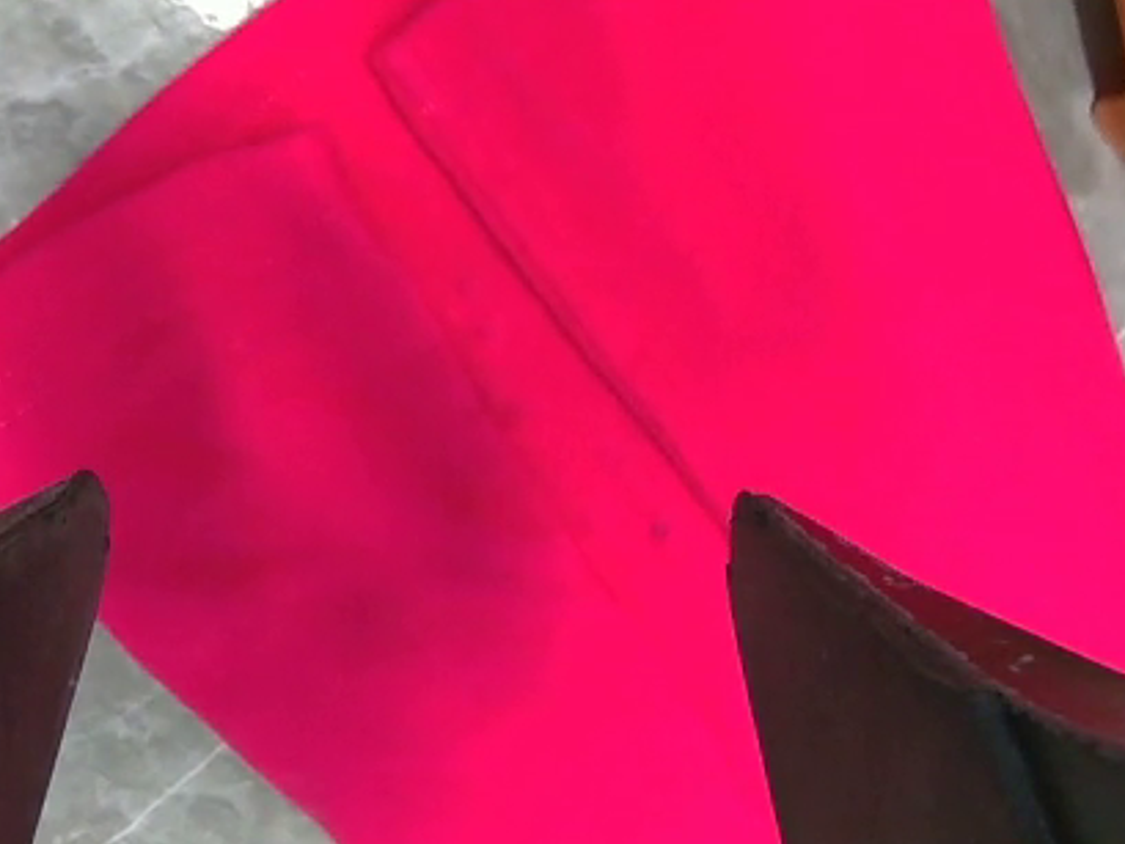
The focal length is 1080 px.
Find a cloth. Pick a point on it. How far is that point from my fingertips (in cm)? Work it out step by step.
Where the fingertips would meet: at (414, 512), depth ≈ 14.9 cm
Cloth: at (623, 199), depth ≈ 23.4 cm
Ahead = object depth - fingertip depth = 23.4 - 14.9 = 8.5 cm
Right of the fingertips ≈ 4.2 cm
Down from the fingertips ≈ -5.8 cm
Straight-line distance = √(ahead² + right² + down²) = √(8.5² + 4.2² + (-5.8)²) = 11.1 cm
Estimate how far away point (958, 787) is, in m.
0.080
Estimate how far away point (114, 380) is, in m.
0.212
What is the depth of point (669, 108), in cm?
23.1
